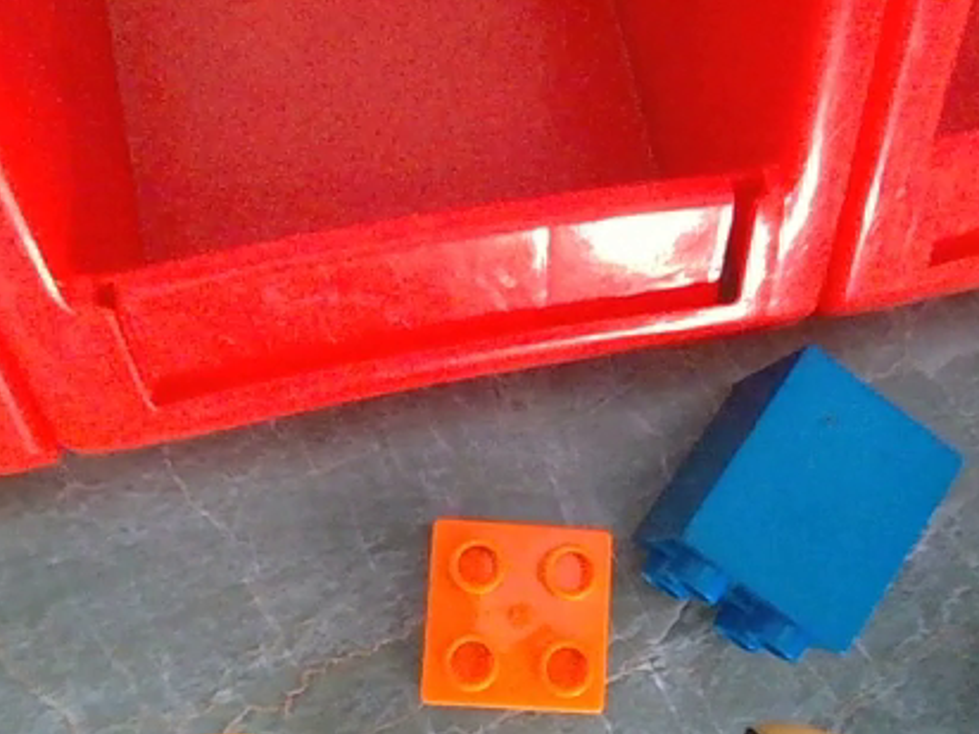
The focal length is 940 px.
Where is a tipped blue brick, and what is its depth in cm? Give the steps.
Pixel: (801, 497)
Edges: (718, 626), (876, 392)
Size in pixels = sqrt((876 - 718)**2 + (626 - 392)**2) = 282 px
True size ~ 4.8 cm
Distance = focal length * true size / size in pixels = 940 * 4.8 / 282 = 16.0 cm
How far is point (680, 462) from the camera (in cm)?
17.7
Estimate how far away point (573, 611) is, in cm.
16.1
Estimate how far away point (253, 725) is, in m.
0.163
